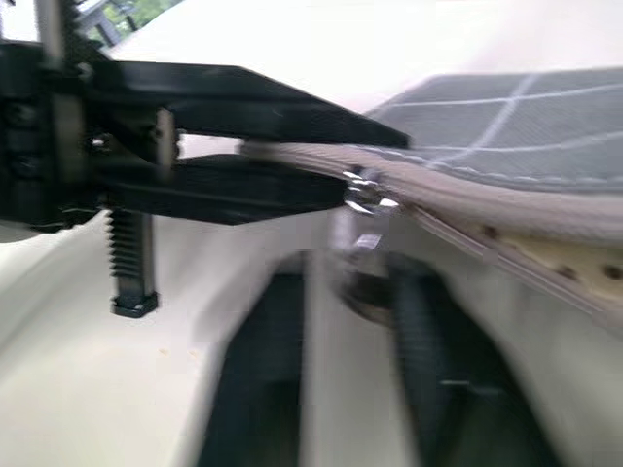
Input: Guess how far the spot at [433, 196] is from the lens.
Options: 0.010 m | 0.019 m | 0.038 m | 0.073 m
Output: 0.073 m
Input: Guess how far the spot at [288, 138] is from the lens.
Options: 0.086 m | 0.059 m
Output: 0.086 m
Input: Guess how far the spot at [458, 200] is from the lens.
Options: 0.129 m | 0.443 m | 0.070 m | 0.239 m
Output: 0.070 m
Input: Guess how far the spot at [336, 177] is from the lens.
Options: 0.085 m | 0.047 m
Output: 0.085 m
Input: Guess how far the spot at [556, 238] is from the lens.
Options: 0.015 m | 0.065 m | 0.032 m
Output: 0.065 m
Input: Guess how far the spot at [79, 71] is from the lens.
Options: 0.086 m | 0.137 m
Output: 0.086 m
